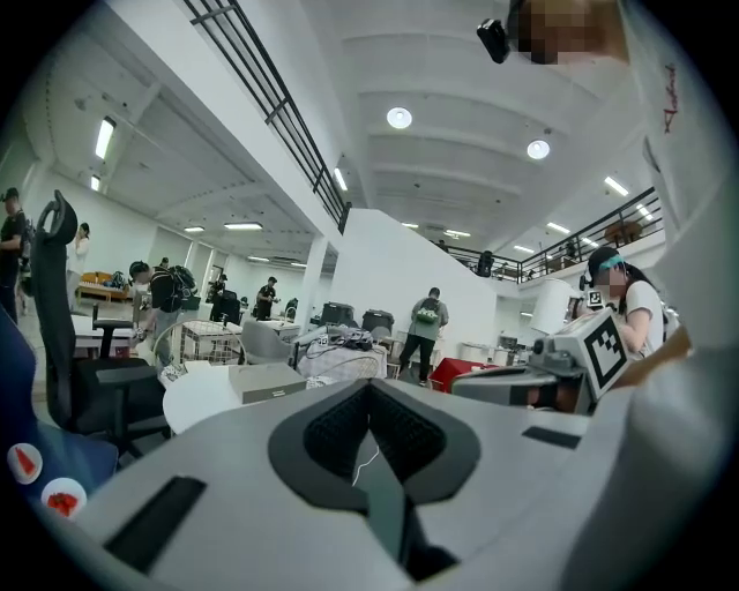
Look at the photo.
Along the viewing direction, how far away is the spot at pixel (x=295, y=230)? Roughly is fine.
approximately 393 cm
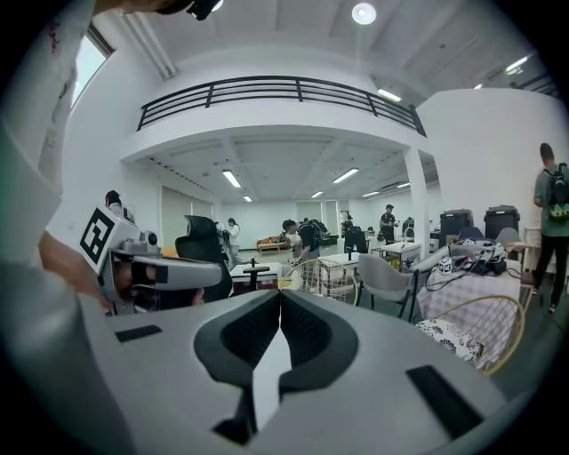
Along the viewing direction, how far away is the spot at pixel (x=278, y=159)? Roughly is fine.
approximately 305 cm
